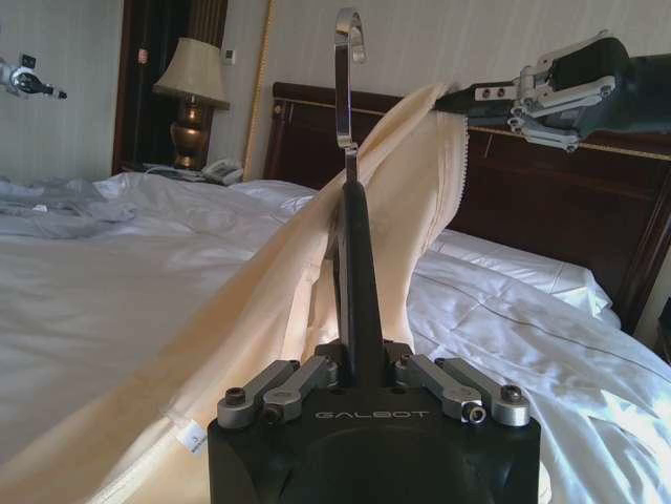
The depth of point 16,54 minus the depth of point 26,406 comes out to 231 centimetres.
In the comparison between point 204,161 and point 212,194, the closer to the camera is point 212,194.
A string stretched from point 204,161 to point 96,362 would measure 236 centimetres.
The distance from the camera to point 423,72 is 189 centimetres.
The depth of point 96,362 is 50 centimetres.
The real-world distance between point 16,54 and point 423,72 is approximately 269 centimetres.
Point 233,108 lies at a distance from point 212,194 of about 130 centimetres.
From the viewpoint of this photo, point 233,108 is 257 centimetres away.
